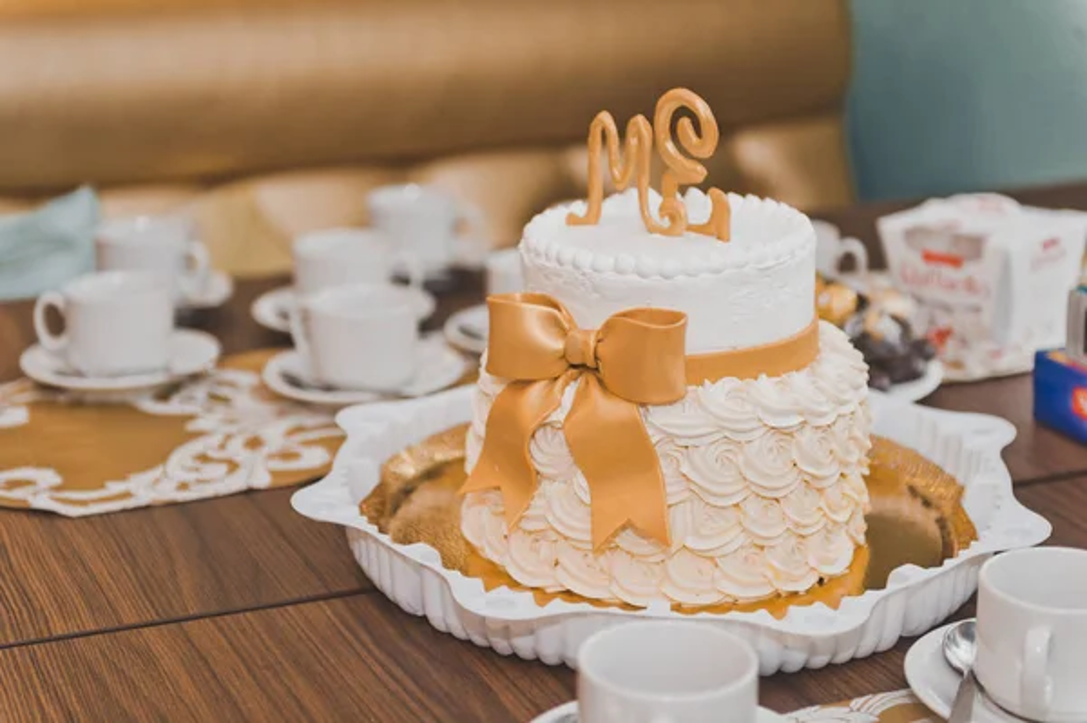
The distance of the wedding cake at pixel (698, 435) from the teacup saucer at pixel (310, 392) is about 1.7 ft.
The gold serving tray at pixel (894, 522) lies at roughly 4.4 ft from the camera.
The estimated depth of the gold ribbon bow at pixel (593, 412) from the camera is 4.0 ft.
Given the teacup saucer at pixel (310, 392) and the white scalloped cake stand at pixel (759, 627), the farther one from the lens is the teacup saucer.
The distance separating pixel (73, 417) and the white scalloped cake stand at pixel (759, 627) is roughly 2.1 ft.
